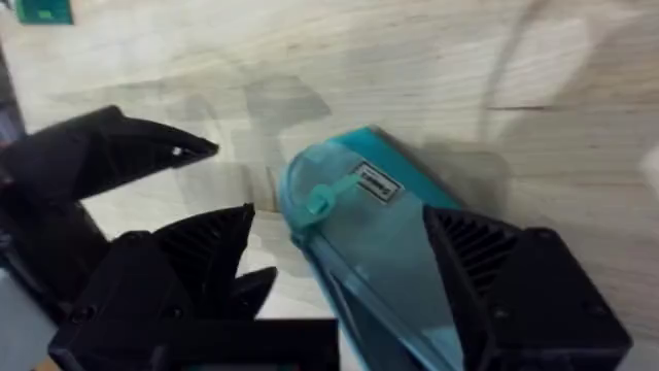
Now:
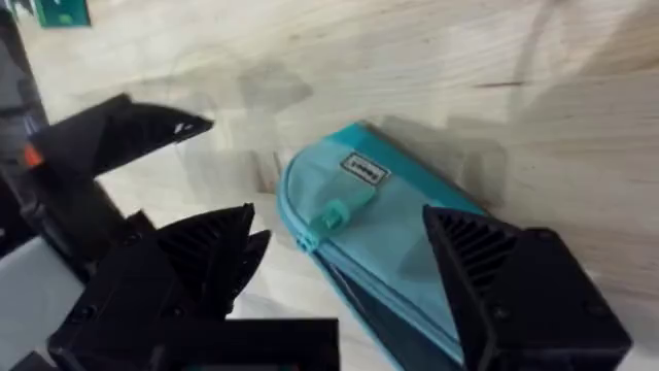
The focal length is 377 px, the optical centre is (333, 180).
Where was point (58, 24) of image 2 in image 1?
[37, 20]
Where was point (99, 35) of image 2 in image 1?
[82, 34]
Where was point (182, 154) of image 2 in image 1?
hidden
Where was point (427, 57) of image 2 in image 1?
[439, 74]
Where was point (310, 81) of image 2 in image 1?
[310, 94]
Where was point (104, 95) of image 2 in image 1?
[88, 99]
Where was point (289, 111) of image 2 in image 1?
[287, 124]
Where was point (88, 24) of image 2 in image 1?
[70, 21]
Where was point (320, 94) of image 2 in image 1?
[321, 107]
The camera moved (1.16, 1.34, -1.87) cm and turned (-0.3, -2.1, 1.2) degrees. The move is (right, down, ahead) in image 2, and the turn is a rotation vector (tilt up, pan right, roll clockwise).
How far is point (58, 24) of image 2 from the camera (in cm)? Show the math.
Same point in image 1: (37, 20)
Lens distortion: small
With the camera's turn undone = (37, 20) rotated by (0.3, 2.1, -1.2) degrees = (55, 28)
Shift in y = 28 − 24 = 4 px, too small to triangulate
Depth by eye ≈ 56.2 cm
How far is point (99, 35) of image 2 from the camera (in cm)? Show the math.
Same point in image 1: (82, 34)
Lens distortion: small
With the camera's turn undone = (82, 34) rotated by (0.3, 2.1, -1.2) degrees = (98, 40)
Shift in y = 40 − 35 = 5 px, too small to triangulate
Depth by eye ≈ 51.4 cm
